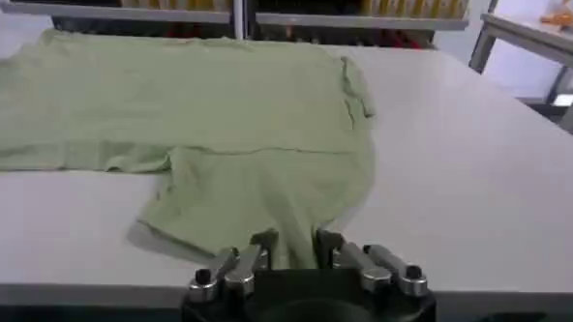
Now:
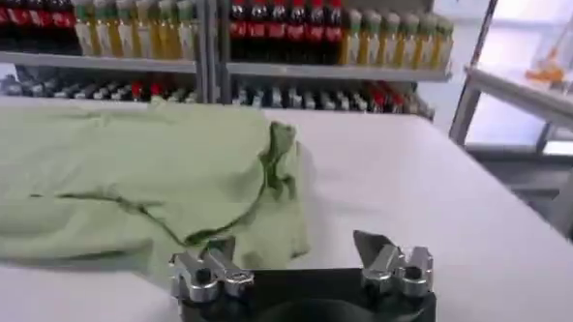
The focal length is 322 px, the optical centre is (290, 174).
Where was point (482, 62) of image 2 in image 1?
[498, 11]
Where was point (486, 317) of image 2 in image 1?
[492, 156]
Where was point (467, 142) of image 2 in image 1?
hidden
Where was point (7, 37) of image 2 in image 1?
out of view
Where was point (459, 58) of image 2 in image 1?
[476, 6]
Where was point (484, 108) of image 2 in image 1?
[497, 60]
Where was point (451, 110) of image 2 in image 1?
[465, 62]
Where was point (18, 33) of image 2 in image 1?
out of view
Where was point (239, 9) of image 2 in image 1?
out of view
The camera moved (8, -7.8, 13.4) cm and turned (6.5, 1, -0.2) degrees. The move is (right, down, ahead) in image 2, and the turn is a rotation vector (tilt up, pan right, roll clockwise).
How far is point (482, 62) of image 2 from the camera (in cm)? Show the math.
Match in image 1: (498, 11)
Lens distortion: small
Without the rotation = (498, 11) rotated by (-6.5, -1, 0.2) degrees = (481, 57)
Shift in y = 57 - 62 = -5 px, too small to triangulate
Depth ≈ 187.9 cm
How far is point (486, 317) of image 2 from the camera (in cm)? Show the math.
Match in image 1: (492, 156)
Lens distortion: small
Without the rotation = (492, 156) rotated by (-6.5, -1, 0.2) degrees = (484, 193)
Shift in y = 193 - 317 = -124 px
Pixels from centre = 193 - 174 = 19 px
Depth = (focal length × move down - pixels from centre × move ahead) / shift = (322 × (-7.8) - 19 × 13.4) / (-124) = (-2511.6 - 254.6) / (-124) = -2766.2 / (-124) = 22.3 cm
